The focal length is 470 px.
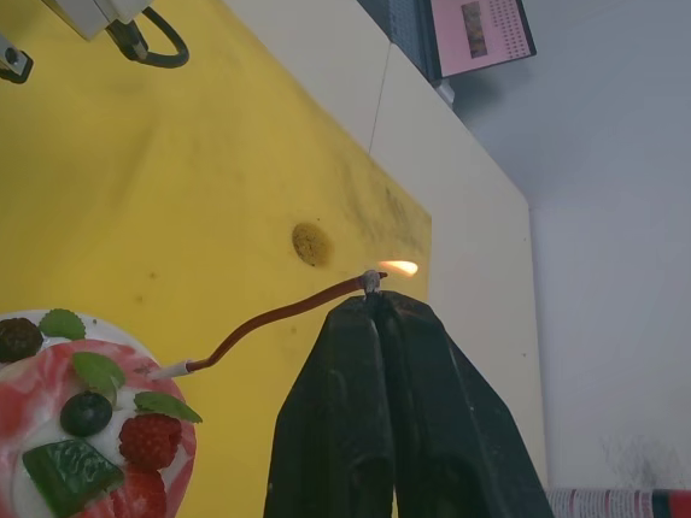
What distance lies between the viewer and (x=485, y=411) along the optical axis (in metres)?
0.066

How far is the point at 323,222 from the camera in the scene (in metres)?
0.401

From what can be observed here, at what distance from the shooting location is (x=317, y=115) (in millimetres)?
445

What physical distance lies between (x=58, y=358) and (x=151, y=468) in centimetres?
5.1

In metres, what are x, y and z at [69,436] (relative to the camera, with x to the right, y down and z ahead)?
(-0.088, 0.056, 0.148)

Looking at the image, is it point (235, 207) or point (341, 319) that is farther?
point (235, 207)

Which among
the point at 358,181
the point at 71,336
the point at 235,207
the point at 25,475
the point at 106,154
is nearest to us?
the point at 25,475

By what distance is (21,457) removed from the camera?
141 mm

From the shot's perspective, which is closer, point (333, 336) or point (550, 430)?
point (333, 336)

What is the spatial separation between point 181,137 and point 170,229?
2.72 inches

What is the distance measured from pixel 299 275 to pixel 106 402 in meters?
0.210

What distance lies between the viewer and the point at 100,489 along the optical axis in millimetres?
144

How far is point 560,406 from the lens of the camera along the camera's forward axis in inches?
25.31

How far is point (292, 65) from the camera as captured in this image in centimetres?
45.4

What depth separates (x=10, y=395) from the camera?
15.3 cm

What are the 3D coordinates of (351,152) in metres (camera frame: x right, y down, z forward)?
(0.005, -0.104, 0.469)

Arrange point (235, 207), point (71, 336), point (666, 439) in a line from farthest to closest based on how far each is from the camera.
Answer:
point (666, 439) → point (235, 207) → point (71, 336)

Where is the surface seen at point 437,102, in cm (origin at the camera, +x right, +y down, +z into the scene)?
(13.4, -23.0, 70.6)

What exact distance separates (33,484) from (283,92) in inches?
13.93

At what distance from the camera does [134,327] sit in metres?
0.249

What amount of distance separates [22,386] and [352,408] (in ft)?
0.476

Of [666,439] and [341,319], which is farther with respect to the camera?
[666,439]

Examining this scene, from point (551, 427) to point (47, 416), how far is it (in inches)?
24.95
